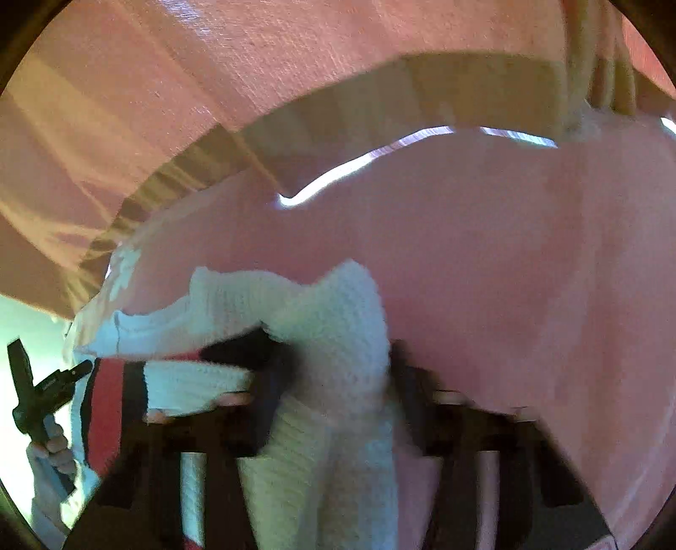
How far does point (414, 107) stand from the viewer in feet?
0.570

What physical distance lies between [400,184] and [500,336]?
0.144 m

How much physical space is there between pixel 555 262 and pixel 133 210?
1.516 ft

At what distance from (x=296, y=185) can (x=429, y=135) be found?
0.134 m

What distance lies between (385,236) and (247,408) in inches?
6.14

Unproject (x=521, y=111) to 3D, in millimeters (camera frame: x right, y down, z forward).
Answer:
(159, -144, 144)

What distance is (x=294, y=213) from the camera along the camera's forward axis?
0.787 feet

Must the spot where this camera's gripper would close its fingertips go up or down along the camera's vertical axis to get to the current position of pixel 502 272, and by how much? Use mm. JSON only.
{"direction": "up", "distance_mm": 43}

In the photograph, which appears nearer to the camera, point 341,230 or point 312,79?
point 312,79

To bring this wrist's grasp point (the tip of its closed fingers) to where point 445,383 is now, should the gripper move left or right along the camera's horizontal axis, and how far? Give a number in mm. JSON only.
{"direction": "right", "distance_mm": 63}

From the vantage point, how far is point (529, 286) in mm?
126

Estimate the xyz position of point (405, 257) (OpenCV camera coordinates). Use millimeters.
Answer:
(50, -17, 178)

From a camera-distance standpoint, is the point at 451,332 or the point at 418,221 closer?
the point at 451,332

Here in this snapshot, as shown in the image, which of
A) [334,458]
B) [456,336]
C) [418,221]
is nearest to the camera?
[334,458]

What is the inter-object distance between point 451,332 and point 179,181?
32.6 centimetres

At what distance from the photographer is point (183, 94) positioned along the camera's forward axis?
0.170 meters

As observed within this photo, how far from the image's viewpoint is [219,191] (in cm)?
29.5

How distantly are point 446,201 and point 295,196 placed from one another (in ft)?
0.457

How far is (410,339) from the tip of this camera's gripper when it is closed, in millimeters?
52

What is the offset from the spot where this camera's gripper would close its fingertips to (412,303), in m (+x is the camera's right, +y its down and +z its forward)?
(0.049, -0.023, 0.033)

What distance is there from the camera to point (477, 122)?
17.4cm

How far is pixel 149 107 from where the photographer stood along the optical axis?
16.7 cm

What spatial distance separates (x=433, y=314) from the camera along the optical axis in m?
0.153

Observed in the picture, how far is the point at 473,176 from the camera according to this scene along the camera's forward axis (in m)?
0.179

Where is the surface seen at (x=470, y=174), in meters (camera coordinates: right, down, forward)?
(0.112, -0.088, 0.180)

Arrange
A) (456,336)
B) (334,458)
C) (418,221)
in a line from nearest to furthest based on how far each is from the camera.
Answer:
(334,458)
(456,336)
(418,221)

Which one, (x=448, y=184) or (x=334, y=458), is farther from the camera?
(x=448, y=184)
